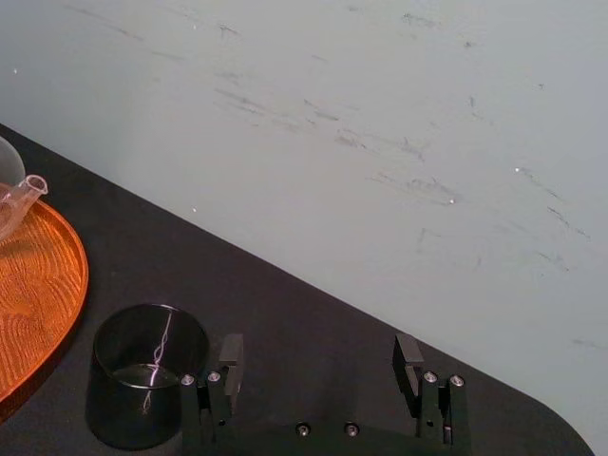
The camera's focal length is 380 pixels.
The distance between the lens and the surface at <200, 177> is 44.1 centimeters.
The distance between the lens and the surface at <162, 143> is 44.1 centimeters.
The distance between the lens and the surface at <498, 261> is 37.2 centimeters.
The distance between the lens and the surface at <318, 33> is 34.6 centimeters.
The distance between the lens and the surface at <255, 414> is 27.1 centimeters.
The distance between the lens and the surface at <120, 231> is 40.3 centimeters.
